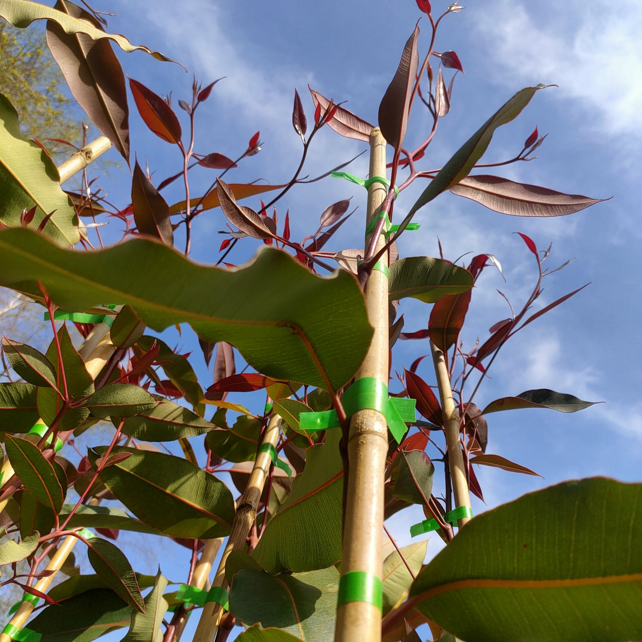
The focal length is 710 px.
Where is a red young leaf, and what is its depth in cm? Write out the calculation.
Position in the image: (399, 95)
Endpoints: (389, 144), (417, 25)
Span in the image = sqrt((417 - 389)^2 + (144 - 25)^2) = 122 px
Actual span: about 8.3 cm
Depth = focal length * actual span / span in the image = 710 * 8.3 / 122 = 48.3 cm
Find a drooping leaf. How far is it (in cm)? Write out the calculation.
Position in the image: (519, 197)
Endpoints: (450, 188), (604, 200)
Span in the image = sqrt((604 - 450)^2 + (200 - 188)^2) = 154 px
Actual span: about 11.4 cm
Depth = focal length * actual span / span in the image = 710 * 11.4 / 154 = 52.6 cm
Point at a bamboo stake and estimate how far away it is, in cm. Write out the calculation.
Position in the image: (452, 432)
Endpoints: (431, 341), (466, 522)
Span in the image = sqrt((466 - 431)^2 + (522 - 341)^2) = 184 px
Actual span: about 15.0 cm
Depth = focal length * actual span / span in the image = 710 * 15.0 / 184 = 57.9 cm
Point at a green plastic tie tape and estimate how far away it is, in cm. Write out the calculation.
Position in the image: (364, 401)
Endpoints: (301, 412), (415, 402)
Span in the image = sqrt((415 - 301)^2 + (412 - 402)^2) = 114 px
Actual span: about 5.9 cm
Depth = focal length * actual span / span in the image = 710 * 5.9 / 114 = 36.7 cm
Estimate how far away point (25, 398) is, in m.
0.51
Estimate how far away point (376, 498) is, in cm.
33.5
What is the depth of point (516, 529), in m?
0.33
